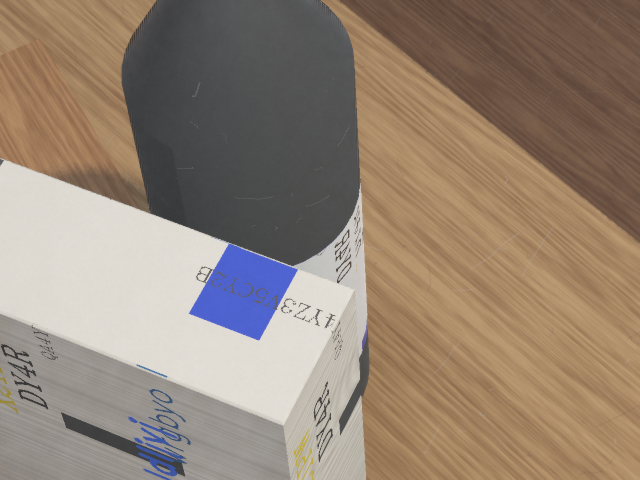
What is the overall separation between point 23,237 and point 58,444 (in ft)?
0.304

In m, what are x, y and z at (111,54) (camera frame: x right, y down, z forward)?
(-0.113, -0.100, 1.011)

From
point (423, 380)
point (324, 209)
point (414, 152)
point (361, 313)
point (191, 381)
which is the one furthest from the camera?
point (414, 152)

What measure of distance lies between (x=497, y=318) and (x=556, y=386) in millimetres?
46

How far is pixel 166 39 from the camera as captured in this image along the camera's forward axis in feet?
2.197

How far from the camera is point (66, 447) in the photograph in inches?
25.85

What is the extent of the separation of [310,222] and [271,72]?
82 millimetres

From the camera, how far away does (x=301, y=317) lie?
1.900 feet

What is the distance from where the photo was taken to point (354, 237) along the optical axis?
773 mm

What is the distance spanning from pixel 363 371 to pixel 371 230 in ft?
0.313

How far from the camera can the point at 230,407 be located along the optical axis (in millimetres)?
566

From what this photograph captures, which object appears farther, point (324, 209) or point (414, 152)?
point (414, 152)

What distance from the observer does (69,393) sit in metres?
0.614

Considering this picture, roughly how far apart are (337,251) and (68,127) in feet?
0.885

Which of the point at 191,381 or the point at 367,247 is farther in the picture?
the point at 367,247

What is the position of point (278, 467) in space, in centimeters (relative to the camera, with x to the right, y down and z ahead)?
(-1.3, 7.1, 58.7)

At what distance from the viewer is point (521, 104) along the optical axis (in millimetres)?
1803

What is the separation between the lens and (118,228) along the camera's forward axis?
23.63 inches

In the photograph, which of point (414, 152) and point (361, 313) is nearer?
point (361, 313)

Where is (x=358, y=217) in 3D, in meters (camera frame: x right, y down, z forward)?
(0.016, -0.009, 0.771)

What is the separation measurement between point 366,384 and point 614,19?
104.2 cm

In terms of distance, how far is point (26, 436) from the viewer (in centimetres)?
66.5

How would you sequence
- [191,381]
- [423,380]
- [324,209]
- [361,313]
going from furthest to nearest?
[423,380], [361,313], [324,209], [191,381]
